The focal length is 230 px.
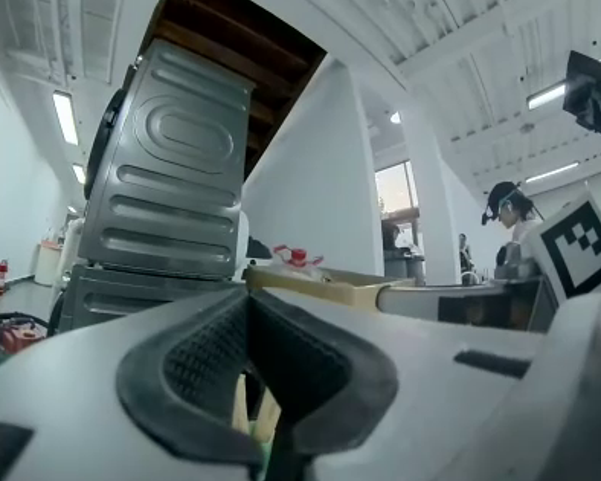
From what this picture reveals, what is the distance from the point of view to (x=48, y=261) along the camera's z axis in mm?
2574

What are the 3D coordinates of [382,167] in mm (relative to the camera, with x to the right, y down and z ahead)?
(1375, -1143, 3665)

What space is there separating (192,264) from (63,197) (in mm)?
4520

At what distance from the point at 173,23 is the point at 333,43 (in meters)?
1.136

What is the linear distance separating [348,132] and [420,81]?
1087mm

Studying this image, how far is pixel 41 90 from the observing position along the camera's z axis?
3.719 feet

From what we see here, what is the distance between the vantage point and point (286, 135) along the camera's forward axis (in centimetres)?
195.8

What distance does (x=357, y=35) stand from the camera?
4.051ft

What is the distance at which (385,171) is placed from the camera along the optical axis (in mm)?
3821

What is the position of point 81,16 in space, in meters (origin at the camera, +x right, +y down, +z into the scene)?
(-1.363, -1.378, 0.579)

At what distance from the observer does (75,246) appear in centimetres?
97.5

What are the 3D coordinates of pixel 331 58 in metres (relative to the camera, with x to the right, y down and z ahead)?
(0.338, -1.490, 1.577)

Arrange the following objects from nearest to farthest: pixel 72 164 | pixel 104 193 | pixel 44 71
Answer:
pixel 104 193 → pixel 44 71 → pixel 72 164

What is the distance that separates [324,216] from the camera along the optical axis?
62.09 inches

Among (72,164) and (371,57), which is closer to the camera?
(371,57)

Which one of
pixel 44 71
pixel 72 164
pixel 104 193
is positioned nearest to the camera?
pixel 104 193

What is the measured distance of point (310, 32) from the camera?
1159 mm

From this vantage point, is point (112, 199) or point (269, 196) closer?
point (112, 199)

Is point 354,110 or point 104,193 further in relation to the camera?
point 354,110

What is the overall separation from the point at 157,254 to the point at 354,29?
1821 mm

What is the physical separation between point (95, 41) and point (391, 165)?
4.164m

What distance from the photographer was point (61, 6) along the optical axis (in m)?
0.453

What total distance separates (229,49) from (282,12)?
19.23 inches
